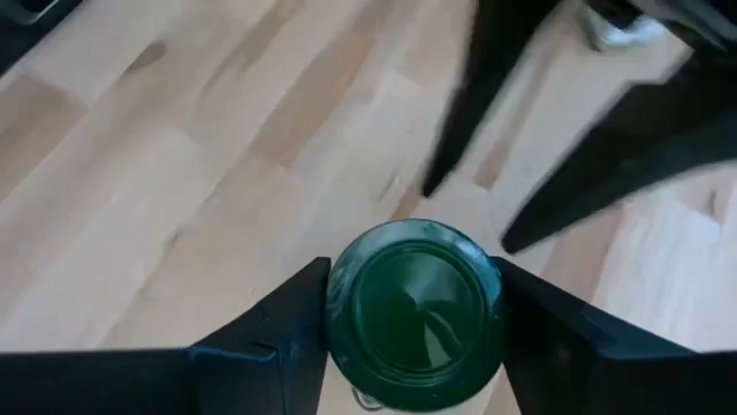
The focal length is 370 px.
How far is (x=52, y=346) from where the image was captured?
175 mm

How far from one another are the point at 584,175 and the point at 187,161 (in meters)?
0.192

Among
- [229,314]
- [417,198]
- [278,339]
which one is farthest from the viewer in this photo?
[417,198]

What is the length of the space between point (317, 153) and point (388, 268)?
0.459 ft

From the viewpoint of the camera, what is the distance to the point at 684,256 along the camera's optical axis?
8.39 inches

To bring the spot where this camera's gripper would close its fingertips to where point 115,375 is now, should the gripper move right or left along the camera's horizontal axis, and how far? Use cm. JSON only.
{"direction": "left", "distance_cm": 3.5}

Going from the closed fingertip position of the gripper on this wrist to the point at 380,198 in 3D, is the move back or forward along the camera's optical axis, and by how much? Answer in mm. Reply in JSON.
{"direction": "forward", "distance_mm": 99}

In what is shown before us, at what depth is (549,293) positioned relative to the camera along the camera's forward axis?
8.0 centimetres

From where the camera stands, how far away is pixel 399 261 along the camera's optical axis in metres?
0.086

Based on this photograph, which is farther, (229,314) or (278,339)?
(229,314)

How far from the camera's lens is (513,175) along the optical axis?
21.9 centimetres

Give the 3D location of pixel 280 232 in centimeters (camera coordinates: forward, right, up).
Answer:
(19.9, -5.0, -1.2)

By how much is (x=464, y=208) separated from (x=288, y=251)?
0.100 m

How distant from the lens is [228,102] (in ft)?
0.714

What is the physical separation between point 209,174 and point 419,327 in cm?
16.5

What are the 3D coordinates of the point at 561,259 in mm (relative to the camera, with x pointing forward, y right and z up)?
(207, 103, -28)

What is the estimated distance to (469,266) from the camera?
3.45 inches

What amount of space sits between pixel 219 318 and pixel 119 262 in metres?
0.060

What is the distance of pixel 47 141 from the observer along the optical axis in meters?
0.203

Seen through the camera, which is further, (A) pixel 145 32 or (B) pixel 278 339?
(A) pixel 145 32

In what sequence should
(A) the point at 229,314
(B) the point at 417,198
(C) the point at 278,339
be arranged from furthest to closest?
(B) the point at 417,198, (A) the point at 229,314, (C) the point at 278,339

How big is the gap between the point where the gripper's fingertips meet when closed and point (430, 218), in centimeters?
10.1

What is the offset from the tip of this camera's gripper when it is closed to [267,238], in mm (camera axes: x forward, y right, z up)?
(88, -67, 4)

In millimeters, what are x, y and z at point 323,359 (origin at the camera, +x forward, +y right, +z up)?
(86, -12, -35)

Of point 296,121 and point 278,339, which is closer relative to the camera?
point 278,339

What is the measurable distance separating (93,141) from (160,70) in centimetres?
5.5

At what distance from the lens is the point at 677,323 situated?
7.94 inches
